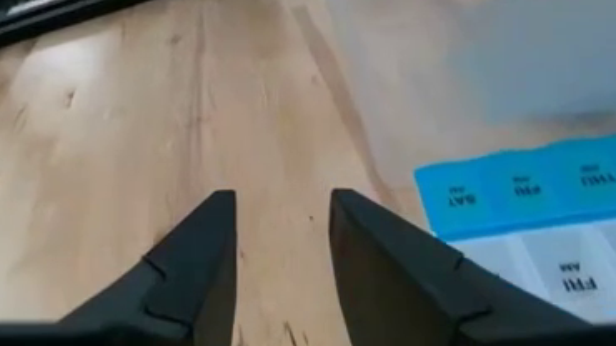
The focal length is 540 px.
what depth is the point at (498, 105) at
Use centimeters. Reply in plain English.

The distance between the lens and the point at (498, 105) is 26cm.

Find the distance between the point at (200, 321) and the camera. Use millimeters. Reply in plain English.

The point at (200, 321) lies at roughly 61mm from the camera.

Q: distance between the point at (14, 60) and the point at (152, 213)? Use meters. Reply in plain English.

distance from the point at (14, 60) to the point at (152, 213) is roughly 0.41m

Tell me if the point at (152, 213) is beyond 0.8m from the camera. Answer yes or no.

No.

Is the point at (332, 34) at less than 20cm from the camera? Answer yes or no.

No.

